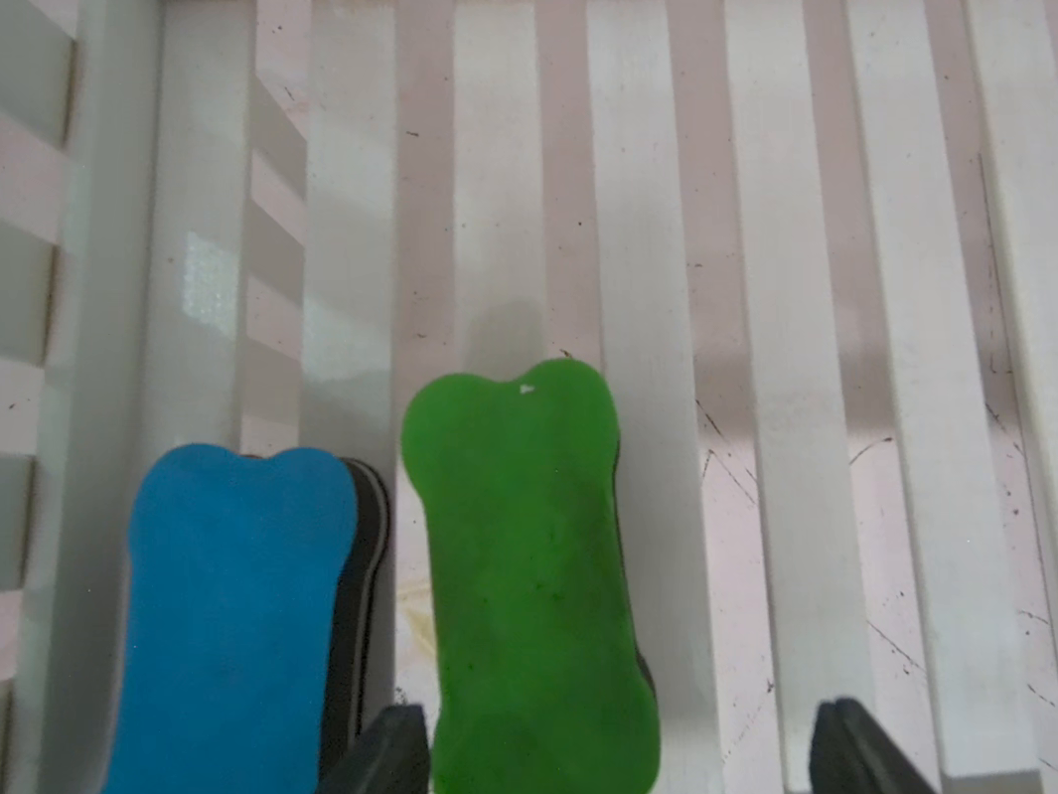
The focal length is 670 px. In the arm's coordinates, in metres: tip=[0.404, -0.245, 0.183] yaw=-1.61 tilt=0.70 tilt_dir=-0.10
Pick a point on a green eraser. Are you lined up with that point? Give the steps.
Green eraser: at (527, 598)
Spot straight below the gripper: (617, 714)
Offset right in the picture ≈ -0.015 m
Offset up in the picture ≈ 0.016 m
Picture right, in the arm's axes = (cos(yaw), sin(yaw)) = (cos(-1.61), sin(-1.61)) = (-0.039, -0.999)
Picture up, in the arm's axes = (-sin(yaw), cos(yaw)) = (0.999, -0.039)
Move = offset right · picture right + offset up · picture up = -0.015 · (-0.039, -0.999) + 0.016 · (0.999, -0.039) = (0.017, 0.014) m
Target = tip + move = (0.404, -0.245) + (0.017, 0.014) = (0.421, -0.231) m
Length of the move = √(0.017² + 0.014²) = 0.022 m
Lined up (within 0.02 m)? 0.022 ≥ 0.02, so no
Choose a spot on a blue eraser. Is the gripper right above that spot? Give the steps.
Blue eraser: at (225, 680)
Spot straight below the gripper: (617, 714)
Offset right in the picture ≈ -0.064 m
Offset up in the picture ≈ 0.004 m
Picture right, in the arm's axes = (cos(yaw), sin(yaw)) = (cos(-1.61), sin(-1.61)) = (-0.039, -0.999)
Picture up, in the arm's axes = (-sin(yaw), cos(yaw)) = (0.999, -0.039)
Move = offset right · picture right + offset up · picture up = -0.064 · (-0.039, -0.999) + 0.004 · (0.999, -0.039) = (0.006, 0.064) m
Target = tip + move = (0.404, -0.245) + (0.006, 0.064) = (0.410, -0.181) m
Length of the move = √(0.006² + 0.064²) = 0.064 m
Lined up (within 0.02 m)? 0.064 ≥ 0.02, so no
